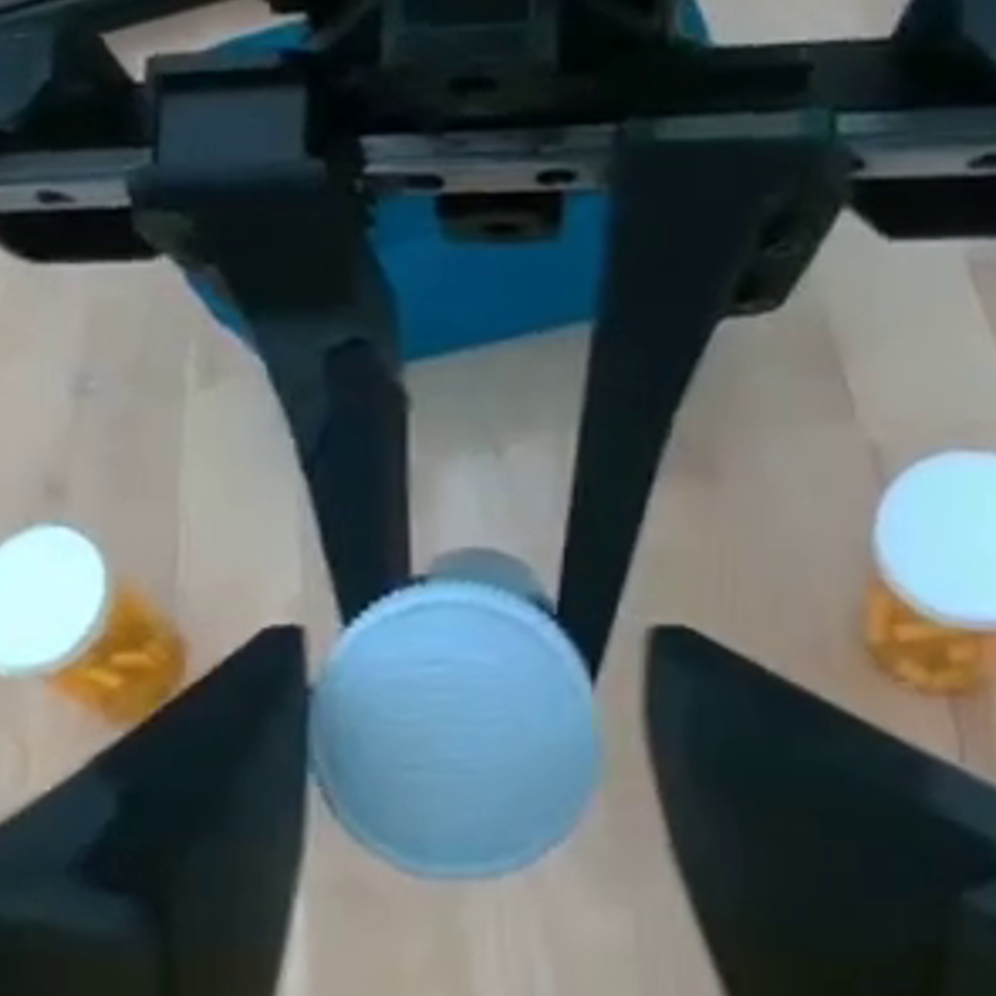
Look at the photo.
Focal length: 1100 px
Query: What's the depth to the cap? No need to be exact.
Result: about 0.10 metres
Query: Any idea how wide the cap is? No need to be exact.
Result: about 0.03 metres
